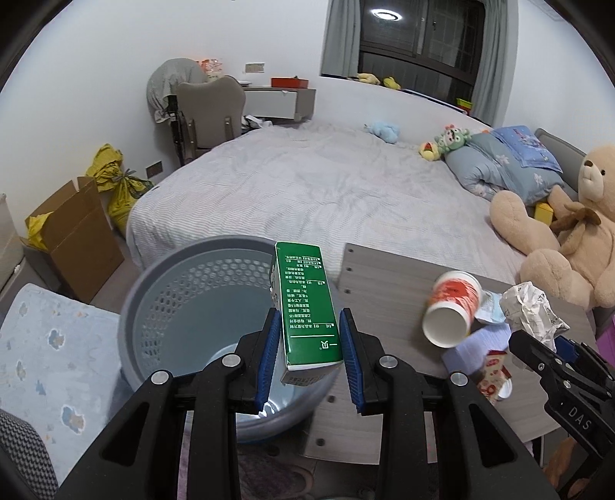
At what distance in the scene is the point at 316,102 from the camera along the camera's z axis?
4.958 ft

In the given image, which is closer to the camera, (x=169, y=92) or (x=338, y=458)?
(x=338, y=458)

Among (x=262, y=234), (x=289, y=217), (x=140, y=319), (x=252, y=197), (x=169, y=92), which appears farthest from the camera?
(x=169, y=92)

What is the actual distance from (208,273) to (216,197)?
1.242ft

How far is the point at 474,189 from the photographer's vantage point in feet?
3.177

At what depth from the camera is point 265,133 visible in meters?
1.195

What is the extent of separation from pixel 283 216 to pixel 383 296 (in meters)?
0.373

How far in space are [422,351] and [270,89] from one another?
1.540m

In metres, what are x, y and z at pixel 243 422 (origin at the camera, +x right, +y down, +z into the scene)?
(-0.056, 0.135, 0.161)

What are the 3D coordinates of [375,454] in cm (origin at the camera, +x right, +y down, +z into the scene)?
(6.4, 18.5, 16.5)

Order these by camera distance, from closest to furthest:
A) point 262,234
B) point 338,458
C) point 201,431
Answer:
1. point 201,431
2. point 338,458
3. point 262,234

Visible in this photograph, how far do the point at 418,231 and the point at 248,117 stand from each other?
1.285 metres

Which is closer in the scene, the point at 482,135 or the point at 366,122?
the point at 482,135

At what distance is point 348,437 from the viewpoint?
179 mm

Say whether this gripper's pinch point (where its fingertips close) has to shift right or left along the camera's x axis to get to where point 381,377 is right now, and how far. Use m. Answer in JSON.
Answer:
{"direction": "right", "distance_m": 0.025}

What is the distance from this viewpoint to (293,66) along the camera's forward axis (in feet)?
4.393

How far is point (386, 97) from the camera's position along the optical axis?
1.364 meters

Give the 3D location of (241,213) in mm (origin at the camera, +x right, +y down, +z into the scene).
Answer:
(-175, -128, 593)

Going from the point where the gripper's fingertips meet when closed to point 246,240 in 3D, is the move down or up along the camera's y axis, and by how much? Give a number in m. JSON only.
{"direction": "up", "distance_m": 0.067}

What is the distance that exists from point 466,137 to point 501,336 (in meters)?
1.404

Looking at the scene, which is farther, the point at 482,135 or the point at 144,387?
the point at 482,135

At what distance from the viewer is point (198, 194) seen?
650 mm

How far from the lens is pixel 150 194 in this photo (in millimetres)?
635

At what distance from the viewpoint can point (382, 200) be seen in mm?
735

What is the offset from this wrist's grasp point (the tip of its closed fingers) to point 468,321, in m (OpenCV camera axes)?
(0.167, 0.027, 0.071)

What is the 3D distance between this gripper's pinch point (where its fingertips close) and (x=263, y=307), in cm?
28.6

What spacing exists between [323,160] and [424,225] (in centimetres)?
51.6
